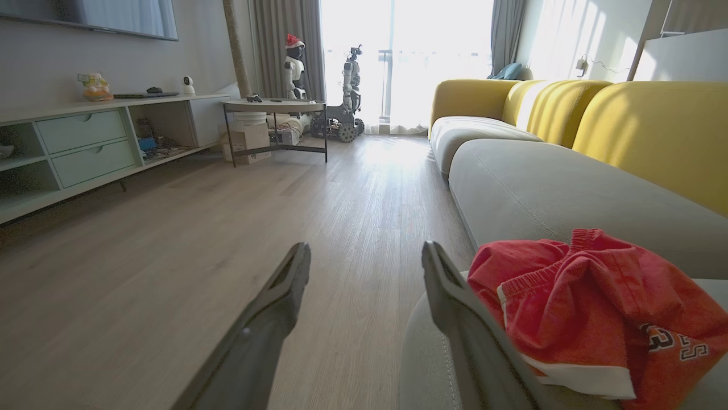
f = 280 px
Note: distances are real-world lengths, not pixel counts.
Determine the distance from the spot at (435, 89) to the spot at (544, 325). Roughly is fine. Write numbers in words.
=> Two hundred eighty-one centimetres
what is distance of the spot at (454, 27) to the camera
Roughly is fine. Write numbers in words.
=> Three hundred thirty-seven centimetres
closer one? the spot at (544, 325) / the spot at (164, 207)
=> The spot at (544, 325)
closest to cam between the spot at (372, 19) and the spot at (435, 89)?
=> The spot at (435, 89)
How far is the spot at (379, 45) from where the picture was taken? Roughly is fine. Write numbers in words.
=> Three hundred fifty-seven centimetres
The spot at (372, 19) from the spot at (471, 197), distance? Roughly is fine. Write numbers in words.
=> Three hundred twenty-nine centimetres
